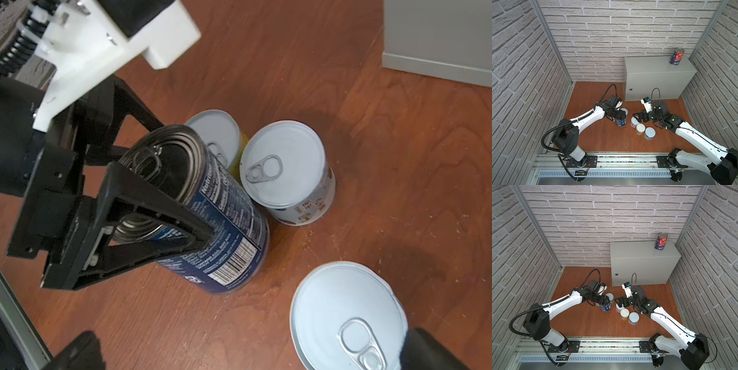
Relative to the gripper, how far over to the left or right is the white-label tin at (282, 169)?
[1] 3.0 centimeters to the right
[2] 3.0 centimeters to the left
1
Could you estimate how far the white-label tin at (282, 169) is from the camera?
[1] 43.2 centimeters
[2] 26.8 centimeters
2
